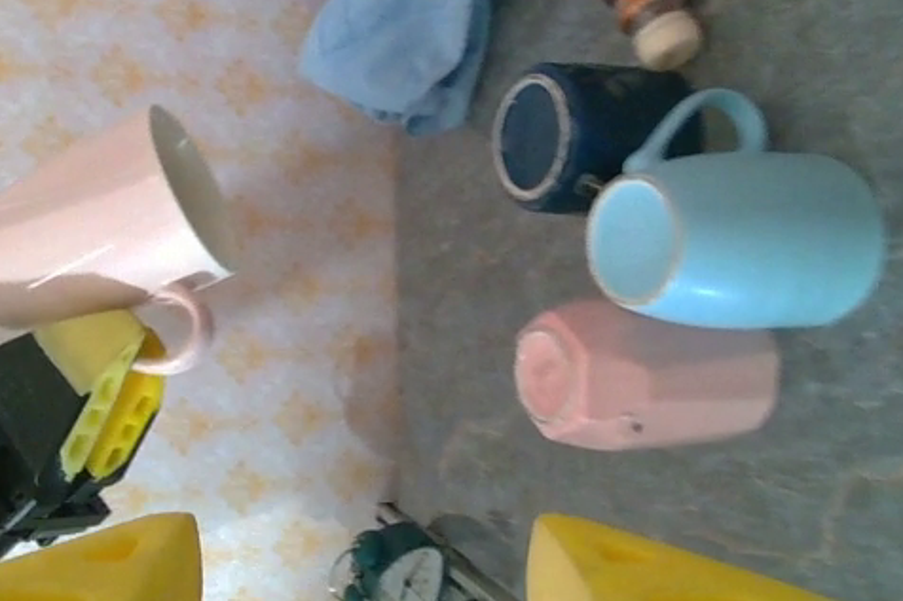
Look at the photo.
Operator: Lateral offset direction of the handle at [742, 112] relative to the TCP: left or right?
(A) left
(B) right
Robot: B
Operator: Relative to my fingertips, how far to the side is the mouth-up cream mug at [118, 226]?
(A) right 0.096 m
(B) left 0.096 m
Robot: B
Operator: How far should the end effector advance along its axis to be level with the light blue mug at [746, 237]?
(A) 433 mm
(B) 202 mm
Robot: B
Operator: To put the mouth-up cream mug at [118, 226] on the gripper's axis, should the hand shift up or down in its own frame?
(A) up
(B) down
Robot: B
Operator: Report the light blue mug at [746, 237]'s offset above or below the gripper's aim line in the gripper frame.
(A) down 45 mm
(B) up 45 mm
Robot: A
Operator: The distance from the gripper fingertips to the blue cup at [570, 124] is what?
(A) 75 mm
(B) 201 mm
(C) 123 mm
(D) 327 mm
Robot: D
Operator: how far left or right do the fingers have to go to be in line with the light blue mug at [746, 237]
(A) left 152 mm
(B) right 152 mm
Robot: B
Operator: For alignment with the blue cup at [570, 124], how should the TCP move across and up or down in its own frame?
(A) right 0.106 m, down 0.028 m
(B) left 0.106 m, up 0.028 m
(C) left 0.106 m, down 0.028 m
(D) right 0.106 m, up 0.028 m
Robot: A
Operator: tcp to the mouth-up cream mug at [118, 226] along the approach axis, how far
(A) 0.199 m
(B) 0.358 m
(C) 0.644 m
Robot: A
